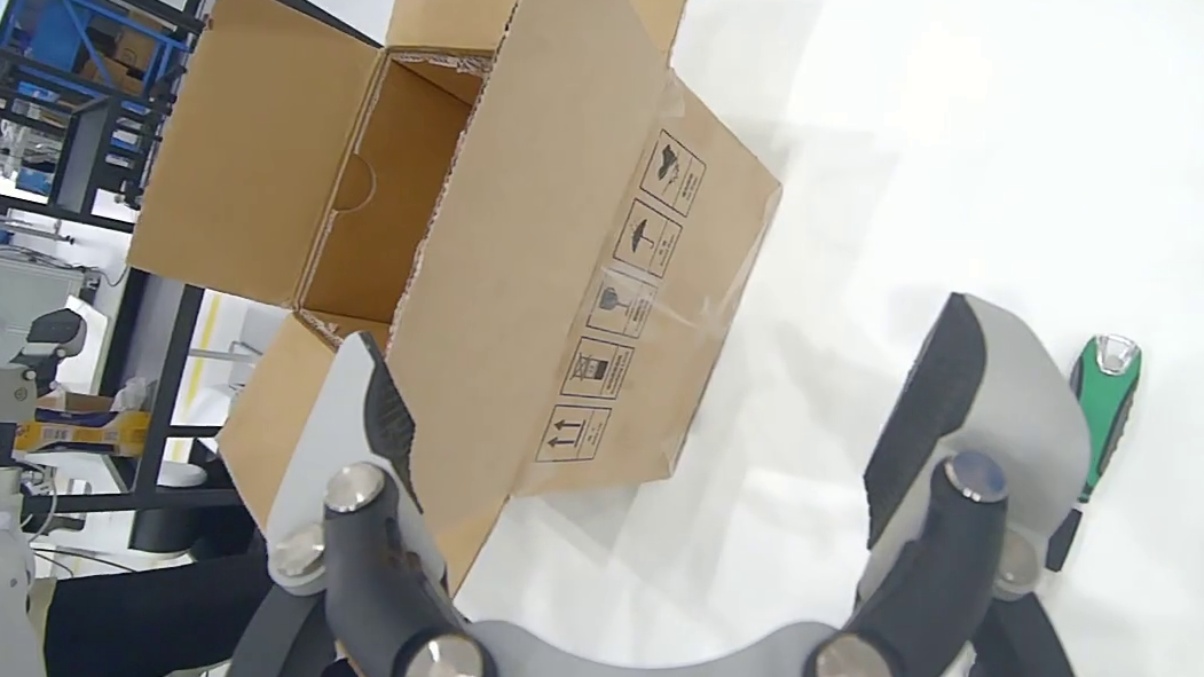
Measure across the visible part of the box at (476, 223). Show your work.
Actual size: about 47.4 cm
Edges: (139, 266), (778, 186)
Apparent size = sqrt((778 - 139)^2 + (266 - 186)^2) = 644 px
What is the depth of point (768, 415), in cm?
38.7
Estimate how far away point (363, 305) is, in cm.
48.0
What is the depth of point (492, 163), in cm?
20.5
